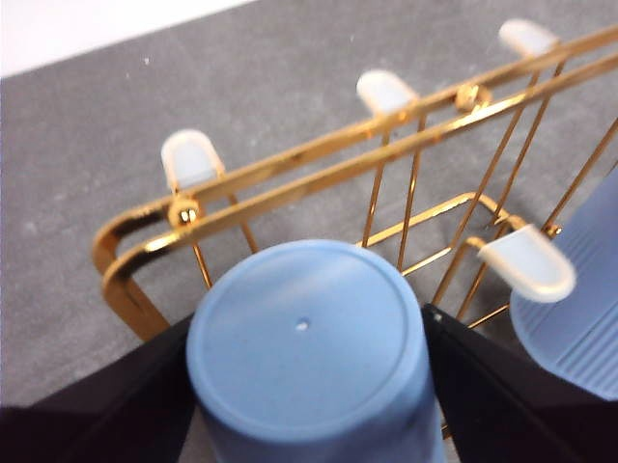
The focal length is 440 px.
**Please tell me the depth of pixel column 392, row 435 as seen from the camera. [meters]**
Approximately 0.089 m.

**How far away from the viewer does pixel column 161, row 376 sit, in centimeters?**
Approximately 9.7 cm.

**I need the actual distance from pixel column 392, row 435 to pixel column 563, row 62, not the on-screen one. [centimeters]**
Approximately 16.6 cm.

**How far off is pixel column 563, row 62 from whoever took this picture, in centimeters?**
Approximately 17.9 cm.

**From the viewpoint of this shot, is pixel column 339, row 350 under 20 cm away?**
Yes.

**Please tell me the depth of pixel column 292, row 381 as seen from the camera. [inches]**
Approximately 3.5 in.

